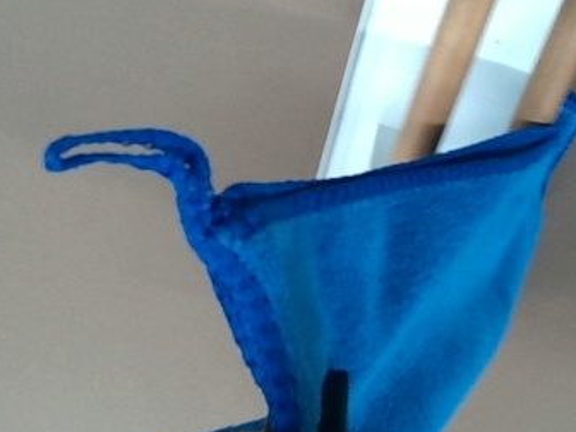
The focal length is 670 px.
Input: How much farther off is the surface at <530, 318> than the surface at <227, 270> (centimeters)?
Output: 27.0 centimetres
Input: Distance of the surface at <227, 270> relative to the surface at <460, 290> (centimeters)?
Output: 10.4 centimetres
Input: From this vantage point, how far off is the surface at <203, 254> (centimeters)?
Output: 13.5 centimetres
Input: distance camera the surface at <12, 23>
(Unit: centimeters)
Output: 37.6 centimetres
Input: How far off is the surface at <530, 318> from the surface at <203, 254> (centimeters)?
Output: 32.0 centimetres
Input: how far between the surface at <12, 23> and the surface at <559, 390>
(Unit: centimeters)
Output: 39.8 centimetres
